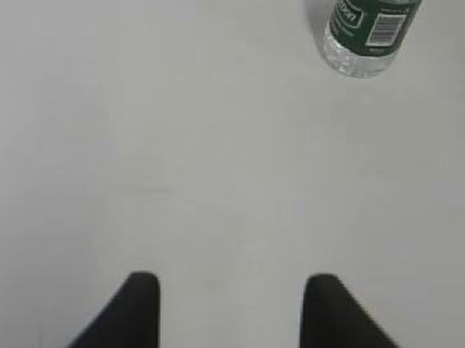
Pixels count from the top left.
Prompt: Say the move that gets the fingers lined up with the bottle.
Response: You'd go 9.9 cm right and 0.9 cm up.

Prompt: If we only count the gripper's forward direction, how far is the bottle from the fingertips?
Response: Still 32.7 cm.

